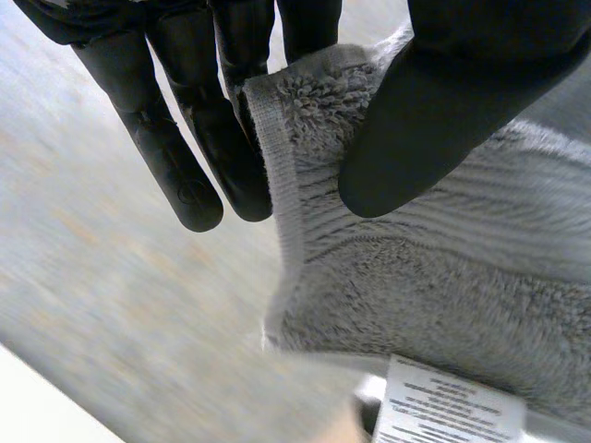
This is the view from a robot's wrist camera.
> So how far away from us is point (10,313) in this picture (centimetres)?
61.2 cm
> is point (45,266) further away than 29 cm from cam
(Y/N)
Y
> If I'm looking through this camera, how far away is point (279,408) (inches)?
26.1 in
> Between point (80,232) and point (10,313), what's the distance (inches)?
6.9 in
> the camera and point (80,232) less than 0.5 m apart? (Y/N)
N
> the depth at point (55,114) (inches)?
26.0 in
